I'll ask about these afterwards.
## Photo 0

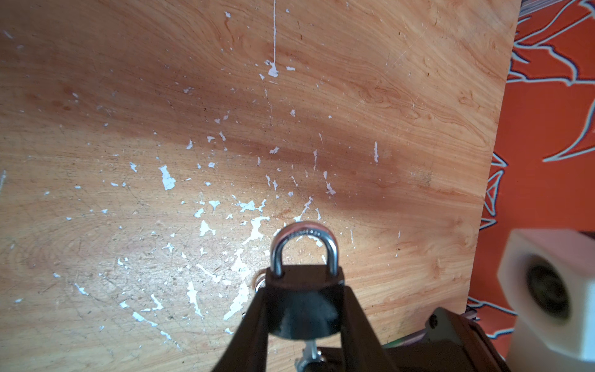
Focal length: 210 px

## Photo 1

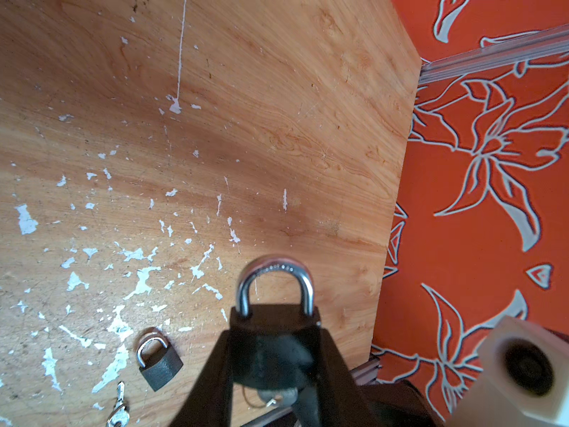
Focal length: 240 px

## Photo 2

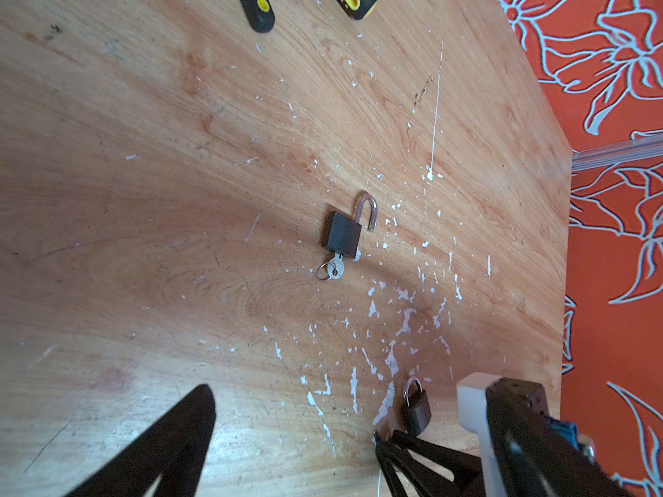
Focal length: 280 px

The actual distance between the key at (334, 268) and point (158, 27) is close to 0.183 meters.
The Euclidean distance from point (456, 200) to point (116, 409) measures 0.362 meters.
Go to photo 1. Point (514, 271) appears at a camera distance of 0.509 meters.
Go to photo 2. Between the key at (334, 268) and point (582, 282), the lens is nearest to the key at (334, 268).
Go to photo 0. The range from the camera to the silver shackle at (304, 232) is 0.079 meters.
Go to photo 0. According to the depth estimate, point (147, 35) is 0.166 meters from the camera.
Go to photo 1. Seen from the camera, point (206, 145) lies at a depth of 0.247 meters.
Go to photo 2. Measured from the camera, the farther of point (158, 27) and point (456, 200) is point (456, 200).
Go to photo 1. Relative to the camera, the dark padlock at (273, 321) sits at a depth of 0.086 meters.
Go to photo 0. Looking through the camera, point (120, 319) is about 0.177 meters away.
